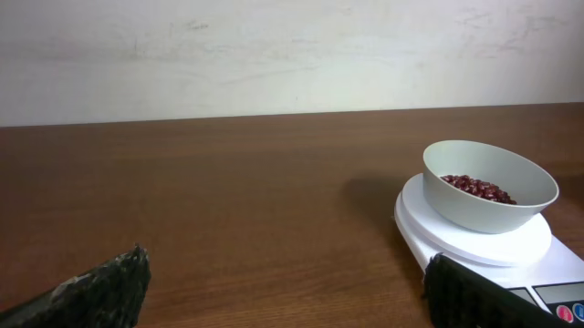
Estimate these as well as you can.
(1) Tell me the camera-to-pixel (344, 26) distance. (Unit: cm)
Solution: about 55.6 centimetres
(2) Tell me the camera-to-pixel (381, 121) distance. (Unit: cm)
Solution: about 60.7 centimetres
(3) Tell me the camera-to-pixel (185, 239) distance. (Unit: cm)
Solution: about 31.9 centimetres
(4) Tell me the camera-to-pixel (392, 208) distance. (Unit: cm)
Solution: about 37.4 centimetres
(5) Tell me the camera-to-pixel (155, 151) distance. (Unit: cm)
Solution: about 47.7 centimetres
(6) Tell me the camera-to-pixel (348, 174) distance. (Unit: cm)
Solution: about 43.7 centimetres
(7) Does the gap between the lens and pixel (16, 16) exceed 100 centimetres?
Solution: no
